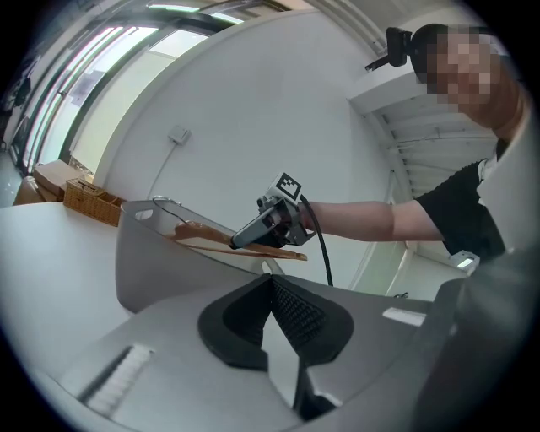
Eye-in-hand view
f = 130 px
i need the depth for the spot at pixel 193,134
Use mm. approx. 526 mm
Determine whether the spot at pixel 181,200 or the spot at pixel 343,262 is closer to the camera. the spot at pixel 181,200
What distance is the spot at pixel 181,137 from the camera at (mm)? approx. 488 mm
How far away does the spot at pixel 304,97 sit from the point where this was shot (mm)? approx. 709 mm
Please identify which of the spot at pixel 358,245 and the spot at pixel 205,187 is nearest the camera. the spot at pixel 205,187
